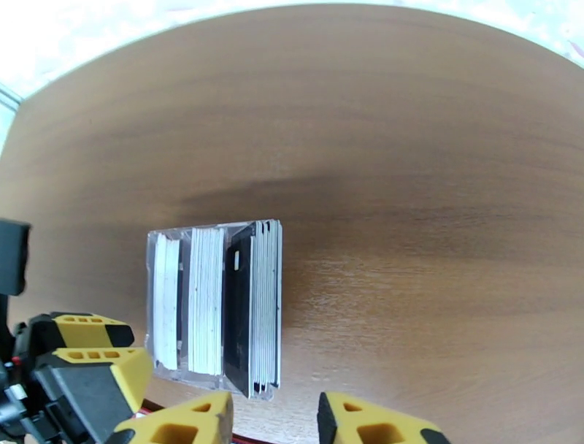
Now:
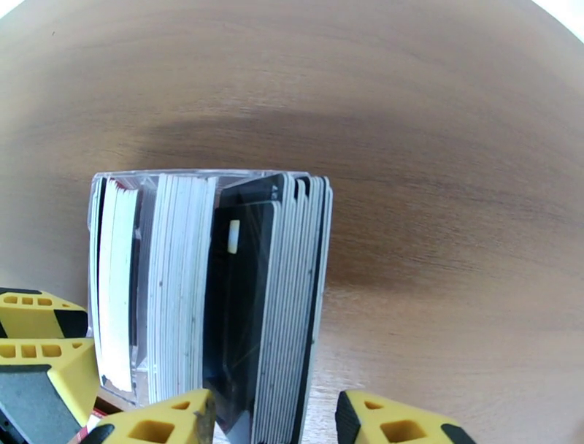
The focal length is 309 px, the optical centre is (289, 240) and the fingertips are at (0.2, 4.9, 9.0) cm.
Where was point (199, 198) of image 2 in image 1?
[215, 240]
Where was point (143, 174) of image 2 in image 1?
[182, 230]
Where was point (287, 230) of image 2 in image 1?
[259, 251]
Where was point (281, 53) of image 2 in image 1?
[266, 136]
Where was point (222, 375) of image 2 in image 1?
[233, 343]
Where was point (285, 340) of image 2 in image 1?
[265, 309]
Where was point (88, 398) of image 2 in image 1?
[140, 388]
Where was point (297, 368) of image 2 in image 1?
[272, 326]
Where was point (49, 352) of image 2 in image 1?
[109, 355]
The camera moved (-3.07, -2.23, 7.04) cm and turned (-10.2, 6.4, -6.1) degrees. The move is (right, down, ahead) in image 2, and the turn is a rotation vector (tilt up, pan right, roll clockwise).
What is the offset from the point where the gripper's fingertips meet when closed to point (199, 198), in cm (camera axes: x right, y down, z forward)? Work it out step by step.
Match in image 1: (215, 240)
Lens distortion: small, but the parallax is too slight for a reliable depth
Depth by eye ~ 9.6 cm
Right of the camera = (x - centre x) * depth / focal length = (199 - 289) * 9.6 / 309 = -2.8 cm
Down from the camera = (y - centre y) * depth / focal length = (198 - 240) * 9.6 / 309 = -1.3 cm
Offset = (right, down, depth) - fingertips = (-2.8, -1.3, 9.6) - (0.2, 4.9, 9.0) = (-3.0, -6.2, 0.6) cm
Between the fingers? no
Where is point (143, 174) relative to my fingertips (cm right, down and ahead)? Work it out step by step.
Match in image 1: (182, 230)
Lens distortion: too large to triangulate
Depth by eye ~ 10.5 cm
Right of the camera ~ -5.5 cm
Down from the camera ~ -2.5 cm
Offset = (right, down, depth) - fingertips = (-5.5, -2.5, 10.5) - (0.2, 4.9, 9.0) = (-5.7, -7.4, 1.5) cm
Between the fingers? no
